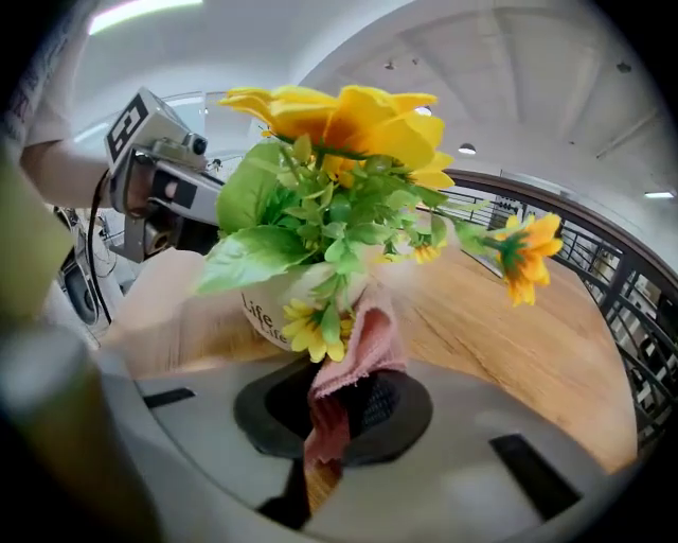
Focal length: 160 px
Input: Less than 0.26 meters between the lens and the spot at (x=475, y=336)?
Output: yes
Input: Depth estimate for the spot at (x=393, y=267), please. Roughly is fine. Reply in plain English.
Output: 0.25 meters from the camera.
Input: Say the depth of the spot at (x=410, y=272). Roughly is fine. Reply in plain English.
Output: Around 0.24 meters.
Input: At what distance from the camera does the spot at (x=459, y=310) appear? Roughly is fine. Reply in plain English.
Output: The spot at (x=459, y=310) sits about 0.16 meters away.
